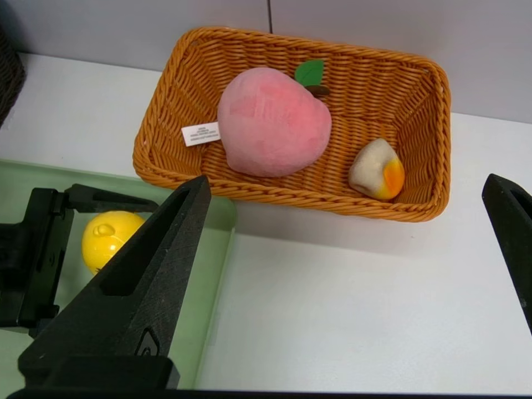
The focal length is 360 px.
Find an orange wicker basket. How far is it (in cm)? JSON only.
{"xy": [386, 101], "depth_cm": 43.3}
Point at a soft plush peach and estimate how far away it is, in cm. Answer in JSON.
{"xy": [273, 118], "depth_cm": 34.4}
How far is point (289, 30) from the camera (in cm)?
39.6
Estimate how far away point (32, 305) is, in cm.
26.9
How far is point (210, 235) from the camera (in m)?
0.396
